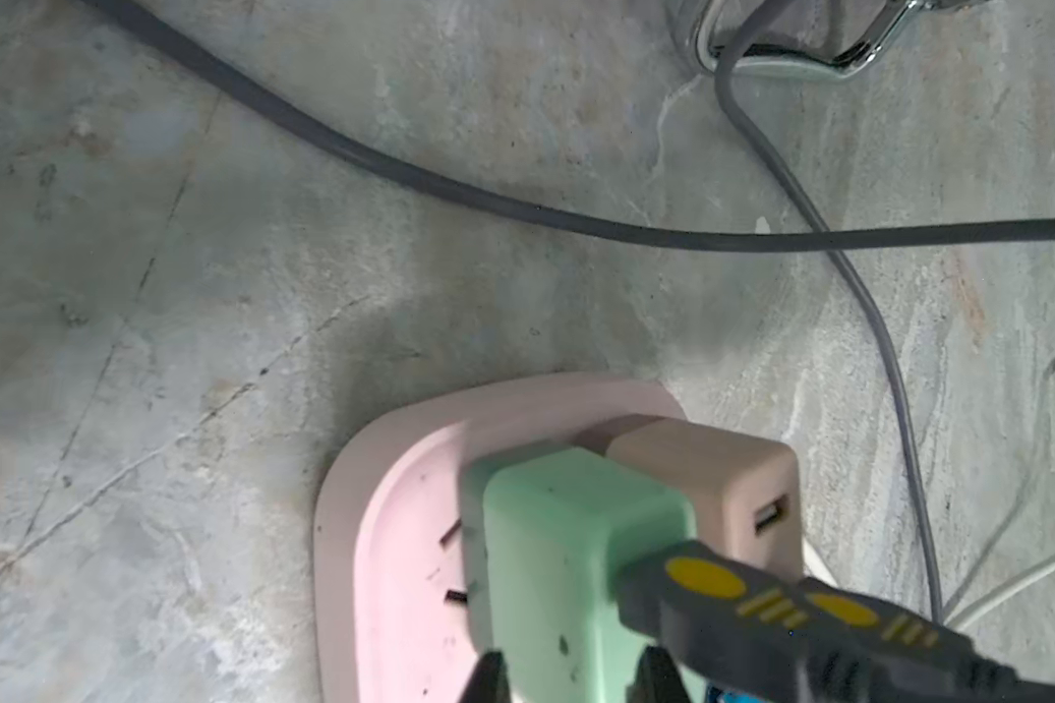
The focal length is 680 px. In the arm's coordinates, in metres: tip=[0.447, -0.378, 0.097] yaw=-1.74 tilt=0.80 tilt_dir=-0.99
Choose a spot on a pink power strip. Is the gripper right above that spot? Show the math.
Pink power strip: pixel (393, 625)
Spot straight below the gripper: (411, 561)
Offset right in the image ≈ -0.003 m
Offset up in the image ≈ -0.011 m
Image right, in the arm's axes = (cos(yaw), sin(yaw)) = (cos(-1.74), sin(-1.74)) = (-0.168, -0.986)
Image up, in the arm's axes = (-sin(yaw), cos(yaw)) = (0.986, -0.168)
Move = offset right × image right + offset up × image up = -0.003 × (-0.168, -0.986) + (-0.011) × (0.986, -0.168) = (-0.010, 0.005) m
Goal = tip + move = (0.447, -0.378) + (-0.010, 0.005) = (0.437, -0.373) m
Length of the move = √((-0.010)² + 0.005²) = 0.011 m
Lined up (within 0.02 m)? 0.011 < 0.02, so yes
